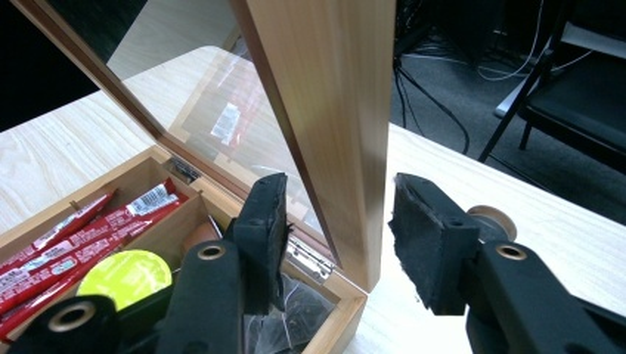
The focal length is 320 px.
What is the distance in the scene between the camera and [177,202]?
0.879 feet

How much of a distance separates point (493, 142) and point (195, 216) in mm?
1021

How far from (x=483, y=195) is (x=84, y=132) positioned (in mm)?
500

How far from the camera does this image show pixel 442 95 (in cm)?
160.8

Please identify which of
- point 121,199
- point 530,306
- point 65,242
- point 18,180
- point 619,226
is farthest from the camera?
point 18,180

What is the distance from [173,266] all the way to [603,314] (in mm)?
267

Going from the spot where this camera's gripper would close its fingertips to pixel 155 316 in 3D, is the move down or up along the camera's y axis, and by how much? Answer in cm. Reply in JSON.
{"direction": "down", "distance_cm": 2.1}

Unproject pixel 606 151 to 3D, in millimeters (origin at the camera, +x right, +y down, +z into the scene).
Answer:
(704, -61, 764)

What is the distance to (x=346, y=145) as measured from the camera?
0.071m

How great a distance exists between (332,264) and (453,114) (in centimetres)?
148.5

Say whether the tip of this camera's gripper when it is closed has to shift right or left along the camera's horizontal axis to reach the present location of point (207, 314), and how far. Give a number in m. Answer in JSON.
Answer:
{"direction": "left", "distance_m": 0.026}

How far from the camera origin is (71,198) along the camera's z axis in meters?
0.250

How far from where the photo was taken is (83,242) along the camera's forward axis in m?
0.228

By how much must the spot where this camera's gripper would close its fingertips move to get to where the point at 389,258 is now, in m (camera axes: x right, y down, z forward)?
(0.063, 0.070, 0.187)

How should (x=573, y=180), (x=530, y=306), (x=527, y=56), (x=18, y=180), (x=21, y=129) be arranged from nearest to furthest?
(x=530, y=306) → (x=18, y=180) → (x=21, y=129) → (x=573, y=180) → (x=527, y=56)

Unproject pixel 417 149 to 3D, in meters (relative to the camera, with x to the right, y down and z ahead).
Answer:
(0.132, -0.034, 0.404)

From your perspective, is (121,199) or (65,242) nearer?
(65,242)

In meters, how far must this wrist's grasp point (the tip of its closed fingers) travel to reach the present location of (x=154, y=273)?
0.160

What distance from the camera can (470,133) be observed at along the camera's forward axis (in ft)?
4.632

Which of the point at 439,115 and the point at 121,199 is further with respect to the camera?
the point at 439,115

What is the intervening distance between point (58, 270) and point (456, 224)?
0.244 meters

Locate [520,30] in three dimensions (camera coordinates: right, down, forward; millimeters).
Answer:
(1140, -803, 1744)

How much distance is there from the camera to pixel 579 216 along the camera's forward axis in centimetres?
33.6

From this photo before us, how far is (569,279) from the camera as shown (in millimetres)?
287

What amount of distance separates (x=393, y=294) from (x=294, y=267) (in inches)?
4.31

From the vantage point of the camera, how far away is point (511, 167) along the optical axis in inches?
50.21

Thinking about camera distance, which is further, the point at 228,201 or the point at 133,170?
the point at 133,170
